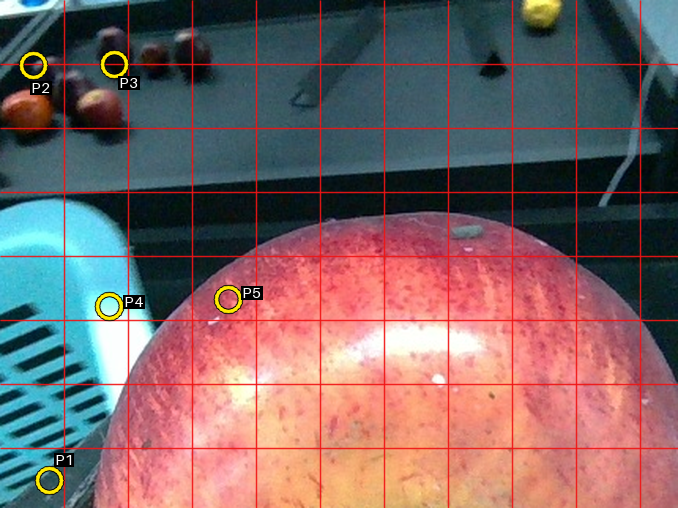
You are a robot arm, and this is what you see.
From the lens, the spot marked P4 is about 0.194 metres away.
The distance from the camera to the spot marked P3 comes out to 1.310 metres.
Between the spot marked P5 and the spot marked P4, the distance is 0.143 metres.
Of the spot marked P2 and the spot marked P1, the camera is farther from the spot marked P2.
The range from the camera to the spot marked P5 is 0.064 metres.
